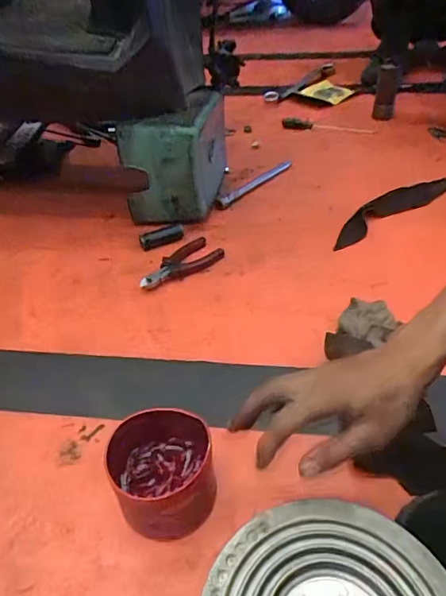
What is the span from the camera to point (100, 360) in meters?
0.638

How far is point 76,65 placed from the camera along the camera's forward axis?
0.759m

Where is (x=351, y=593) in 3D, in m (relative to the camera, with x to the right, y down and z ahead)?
(0.091, 0.208, 0.330)

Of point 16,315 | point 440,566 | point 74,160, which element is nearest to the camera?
point 440,566

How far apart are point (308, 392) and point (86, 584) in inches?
10.97

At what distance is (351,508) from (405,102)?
4.141ft

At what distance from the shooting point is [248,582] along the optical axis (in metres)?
0.336

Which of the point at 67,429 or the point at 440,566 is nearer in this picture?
the point at 440,566

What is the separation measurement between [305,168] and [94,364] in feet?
2.098

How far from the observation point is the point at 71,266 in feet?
2.674

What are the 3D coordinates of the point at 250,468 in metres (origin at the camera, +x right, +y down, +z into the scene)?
(0.028, 0.176, 0.485)

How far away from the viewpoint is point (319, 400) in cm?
36.1

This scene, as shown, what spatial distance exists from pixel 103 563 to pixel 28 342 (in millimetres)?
343

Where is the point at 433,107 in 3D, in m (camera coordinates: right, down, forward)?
(0.603, -0.544, 1.339)

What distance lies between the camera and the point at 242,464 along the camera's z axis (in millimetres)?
485

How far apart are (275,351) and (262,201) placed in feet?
1.320

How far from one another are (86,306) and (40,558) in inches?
14.40

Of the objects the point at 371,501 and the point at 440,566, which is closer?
the point at 440,566

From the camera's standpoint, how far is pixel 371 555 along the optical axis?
346 millimetres

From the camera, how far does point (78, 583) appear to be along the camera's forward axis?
433 mm

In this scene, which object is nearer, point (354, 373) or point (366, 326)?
point (354, 373)

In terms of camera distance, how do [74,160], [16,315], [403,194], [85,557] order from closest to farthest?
1. [85,557]
2. [16,315]
3. [403,194]
4. [74,160]

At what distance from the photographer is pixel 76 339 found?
2.228ft
